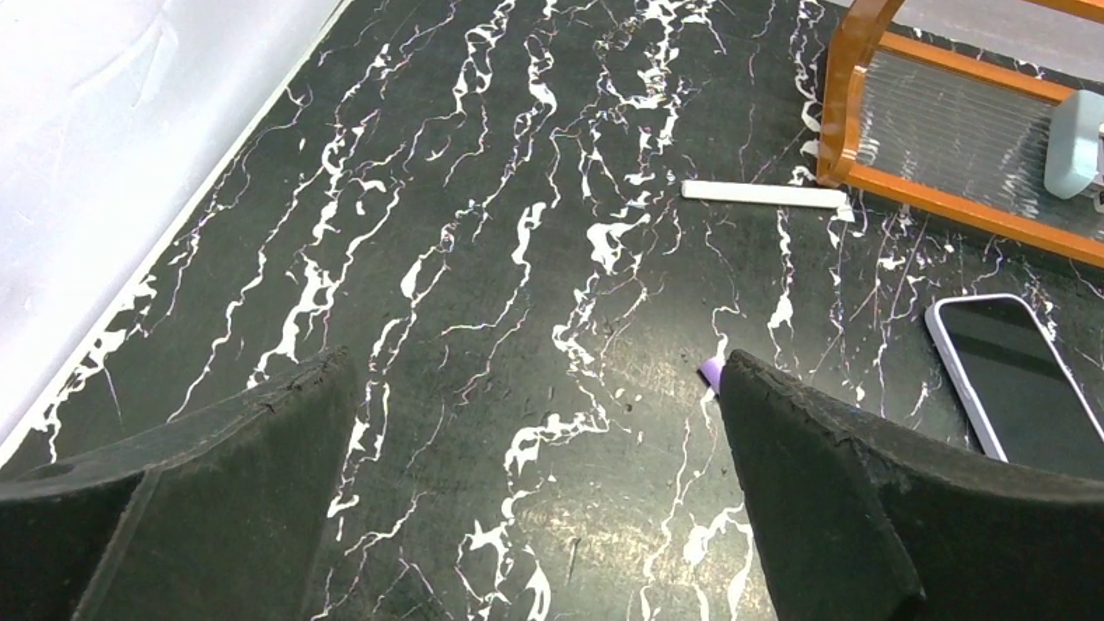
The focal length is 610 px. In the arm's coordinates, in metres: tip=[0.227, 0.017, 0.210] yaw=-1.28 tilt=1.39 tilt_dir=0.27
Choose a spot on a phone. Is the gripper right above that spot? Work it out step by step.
Phone: at (1038, 431)
Where the gripper would land: (494, 506)
Gap right in the image ≈ 0.329 m
Gap up in the image ≈ 0.048 m
Image right, in the arm's axes = (cos(yaw), sin(yaw)) = (cos(-1.28), sin(-1.28)) = (0.287, -0.958)
Image up, in the arm's axes = (-sin(yaw), cos(yaw)) = (0.958, 0.287)
Move = gap right × image right + gap up × image up = 0.329 × (0.287, -0.958) + 0.048 × (0.958, 0.287) = (0.140, -0.301) m
Goal = tip + move = (0.227, 0.017) + (0.140, -0.301) = (0.367, -0.284) m
Distance to move = √(0.140² + (-0.301)²) = 0.332 m
Lined up (within 0.02 m)? 0.332 ≥ 0.02, so no
